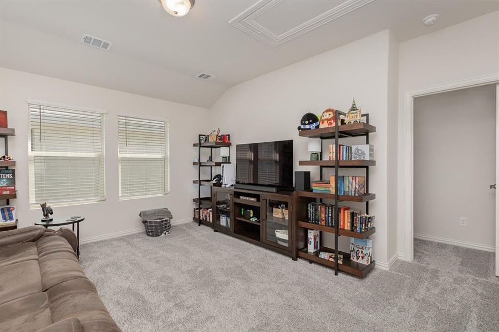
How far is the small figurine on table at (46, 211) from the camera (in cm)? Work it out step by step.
Opposite edges: (45, 202), (47, 220)
Physical span ≈ 22.7 cm
Apparent span = √((47 − 45)² + (220 − 202)²) = 18 px
Focal length ≈ 240 px
Depth = focal length × physical span ÷ apparent span = 240 × 22.7 ÷ 18 = 302.7 cm
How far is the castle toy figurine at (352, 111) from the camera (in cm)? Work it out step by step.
Opposite edges: (353, 98), (353, 123)
Physical span ≈ 26.9 cm
Apparent span = 123 − 98 = 25 px
Depth = focal length × physical span ÷ apparent span = 240 × 26.9 ÷ 25 = 258.2 cm
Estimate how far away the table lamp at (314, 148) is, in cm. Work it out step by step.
Opposite edges: (314, 139), (314, 160)
Physical span ≈ 26.0 cm
Apparent span = 160 − 139 = 21 px
Depth = focal length × physical span ÷ apparent span = 240 × 26.0 ÷ 21 = 297.1 cm
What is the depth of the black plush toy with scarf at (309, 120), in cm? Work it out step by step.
Opposite edges: (298, 126), (318, 126)
Physical span ≈ 24.5 cm
Apparent span = 318 − 298 = 20 px
Depth = focal length × physical span ÷ apparent span = 240 × 24.5 ÷ 20 = 294.0 cm
